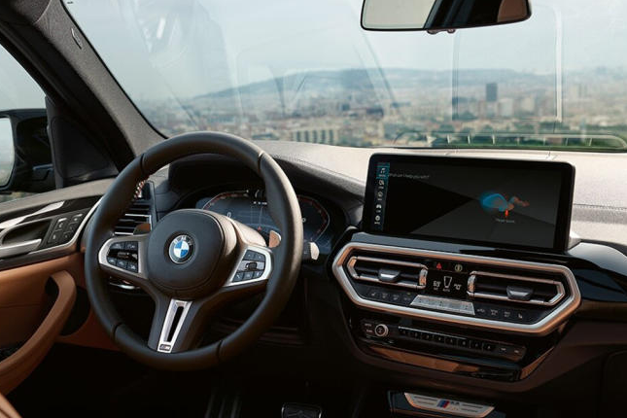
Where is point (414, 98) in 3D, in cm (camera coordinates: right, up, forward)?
(42, 46, 318)

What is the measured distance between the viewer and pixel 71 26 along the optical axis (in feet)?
9.93

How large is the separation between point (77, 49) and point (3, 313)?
110cm

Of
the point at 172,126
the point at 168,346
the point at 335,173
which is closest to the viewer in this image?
the point at 168,346

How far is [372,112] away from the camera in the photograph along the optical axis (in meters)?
3.28

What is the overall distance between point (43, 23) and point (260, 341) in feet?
4.79

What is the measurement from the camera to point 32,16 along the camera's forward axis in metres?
2.85

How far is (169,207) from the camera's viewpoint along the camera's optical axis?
9.37ft

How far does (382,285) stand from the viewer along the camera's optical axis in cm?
245

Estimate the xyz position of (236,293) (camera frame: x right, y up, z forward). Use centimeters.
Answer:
(-23, -25, 225)

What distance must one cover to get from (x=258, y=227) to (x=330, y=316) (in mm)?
392

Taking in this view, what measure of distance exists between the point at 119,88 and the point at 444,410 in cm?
187

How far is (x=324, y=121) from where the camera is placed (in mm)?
3340

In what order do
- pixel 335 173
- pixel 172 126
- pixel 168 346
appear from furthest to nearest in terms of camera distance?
pixel 172 126, pixel 335 173, pixel 168 346

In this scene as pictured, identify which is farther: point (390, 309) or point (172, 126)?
point (172, 126)

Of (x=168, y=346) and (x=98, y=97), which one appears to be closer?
(x=168, y=346)

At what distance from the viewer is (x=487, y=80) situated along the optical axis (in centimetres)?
306

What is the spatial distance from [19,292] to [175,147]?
2.74ft

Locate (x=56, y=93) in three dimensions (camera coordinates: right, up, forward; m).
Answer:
(-1.05, 0.47, 3.11)

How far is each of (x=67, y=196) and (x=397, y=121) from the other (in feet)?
4.60

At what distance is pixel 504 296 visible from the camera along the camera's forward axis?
7.38 ft

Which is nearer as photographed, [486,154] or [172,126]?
[486,154]

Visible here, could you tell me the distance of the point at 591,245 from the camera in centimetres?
226
